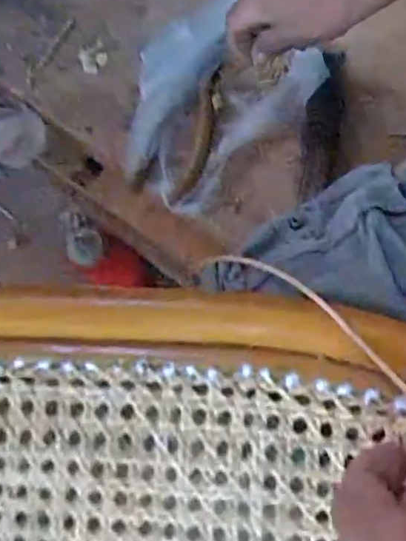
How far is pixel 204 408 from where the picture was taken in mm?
313

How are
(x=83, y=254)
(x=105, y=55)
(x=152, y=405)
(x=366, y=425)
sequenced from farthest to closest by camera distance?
(x=83, y=254)
(x=105, y=55)
(x=152, y=405)
(x=366, y=425)

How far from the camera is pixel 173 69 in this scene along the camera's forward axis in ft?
1.58

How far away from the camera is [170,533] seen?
32.1cm

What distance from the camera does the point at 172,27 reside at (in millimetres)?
509

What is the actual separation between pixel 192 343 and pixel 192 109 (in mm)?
224

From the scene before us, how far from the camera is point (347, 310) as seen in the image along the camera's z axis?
11.69 inches

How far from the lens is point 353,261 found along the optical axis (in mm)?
314

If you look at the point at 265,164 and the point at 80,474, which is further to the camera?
the point at 265,164

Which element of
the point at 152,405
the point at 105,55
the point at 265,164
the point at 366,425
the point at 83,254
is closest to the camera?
the point at 366,425

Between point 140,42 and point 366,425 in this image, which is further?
point 140,42

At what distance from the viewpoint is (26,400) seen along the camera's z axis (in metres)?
0.34

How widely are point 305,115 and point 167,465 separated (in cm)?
28.5

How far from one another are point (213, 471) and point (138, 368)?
0.06 m

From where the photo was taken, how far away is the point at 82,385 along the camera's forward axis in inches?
12.98

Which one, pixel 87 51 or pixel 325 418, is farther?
pixel 87 51

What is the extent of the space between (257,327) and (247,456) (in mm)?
62

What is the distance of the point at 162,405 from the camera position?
319 millimetres

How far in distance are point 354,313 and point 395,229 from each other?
0.06 meters

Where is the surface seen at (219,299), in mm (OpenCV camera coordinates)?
(10, 14, 315)

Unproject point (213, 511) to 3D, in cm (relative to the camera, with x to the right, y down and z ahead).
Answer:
(0.8, 11.7, 31.3)

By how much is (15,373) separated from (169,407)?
0.08 m

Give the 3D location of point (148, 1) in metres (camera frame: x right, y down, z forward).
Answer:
(-0.050, -0.248, 0.523)
